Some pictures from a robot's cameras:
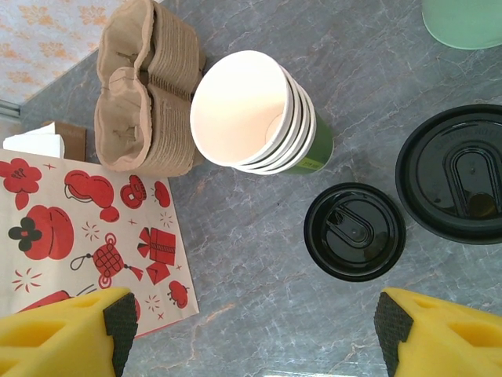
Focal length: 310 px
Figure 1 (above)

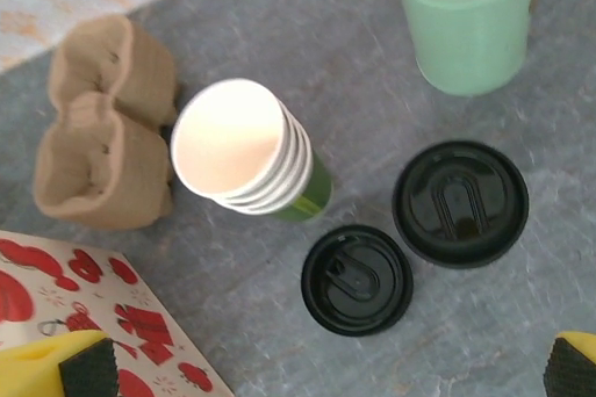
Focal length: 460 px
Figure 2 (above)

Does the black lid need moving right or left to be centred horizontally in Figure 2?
Left
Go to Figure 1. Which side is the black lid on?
Right
